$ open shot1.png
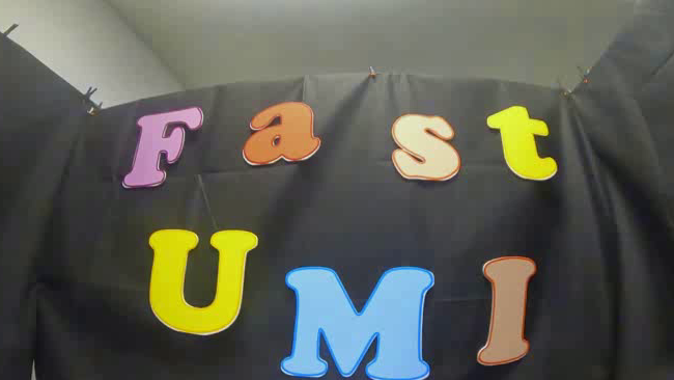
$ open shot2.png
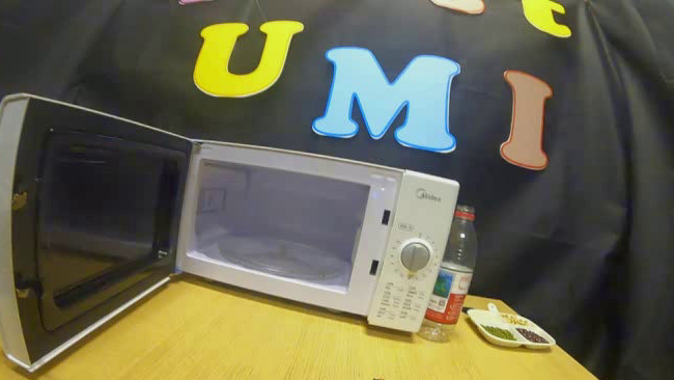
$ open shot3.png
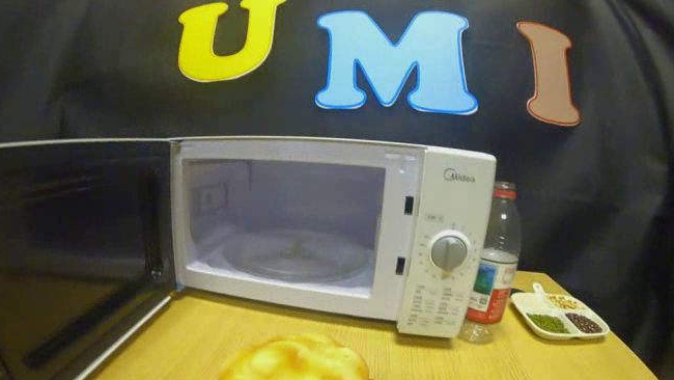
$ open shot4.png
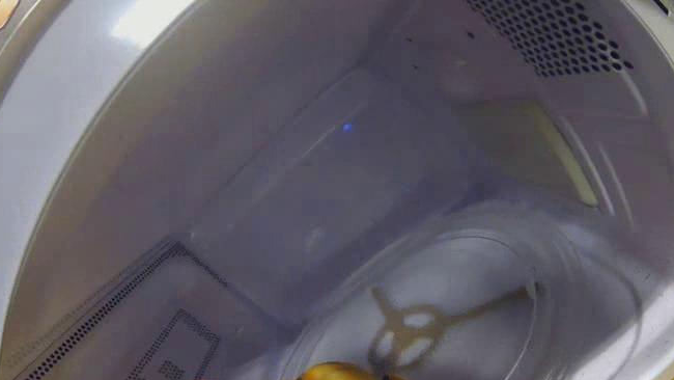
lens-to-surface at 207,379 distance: 0.210 m
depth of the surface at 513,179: 0.230 m
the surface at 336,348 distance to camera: 0.236 m
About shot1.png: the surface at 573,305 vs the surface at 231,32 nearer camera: the surface at 573,305
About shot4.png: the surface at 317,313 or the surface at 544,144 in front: the surface at 544,144
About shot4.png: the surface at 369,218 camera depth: 0.314 m
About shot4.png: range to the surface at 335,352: 0.231 m
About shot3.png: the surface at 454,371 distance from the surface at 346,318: 0.160 m
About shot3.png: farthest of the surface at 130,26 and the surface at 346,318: the surface at 130,26
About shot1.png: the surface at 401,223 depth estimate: 0.772 m
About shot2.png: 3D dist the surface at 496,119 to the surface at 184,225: 0.733 m
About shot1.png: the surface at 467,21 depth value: 1.811 m
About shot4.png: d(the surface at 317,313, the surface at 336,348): 0.060 m
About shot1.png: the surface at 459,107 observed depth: 0.937 m
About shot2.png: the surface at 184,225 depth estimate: 0.480 m
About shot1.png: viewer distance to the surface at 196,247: 0.787 m
